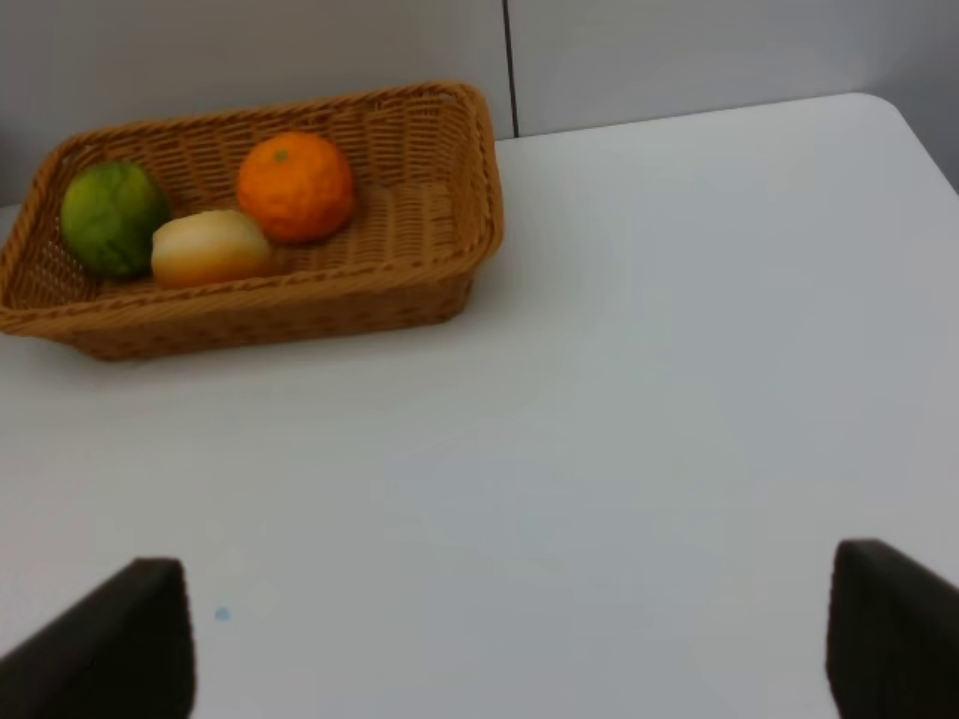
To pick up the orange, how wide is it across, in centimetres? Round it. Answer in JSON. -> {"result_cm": 7}
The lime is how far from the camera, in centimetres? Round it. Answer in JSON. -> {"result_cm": 55}
